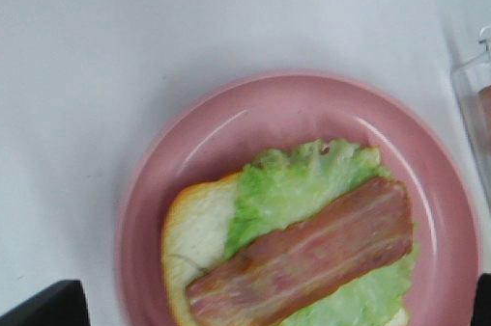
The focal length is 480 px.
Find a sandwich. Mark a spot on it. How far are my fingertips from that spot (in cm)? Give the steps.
Where the fingertips would meet: at (279, 310), depth ≈ 12.1 cm
Sandwich: at (289, 254), depth ≈ 25.2 cm
Ahead = object depth − fingertip depth = 25.2 − 12.1 = 13.1 cm
Right of the fingertips ≈ 0.5 cm
Down from the fingertips ≈ 0.5 cm
Straight-line distance = √(ahead² + right² + down²) = √(13.1² + 0.5² + 0.5²) = 13.1 cm
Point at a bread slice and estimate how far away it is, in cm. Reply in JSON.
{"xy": [199, 215], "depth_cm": 24.6}
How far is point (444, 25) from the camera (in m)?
0.316
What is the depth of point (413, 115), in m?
0.271
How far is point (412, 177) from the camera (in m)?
0.294
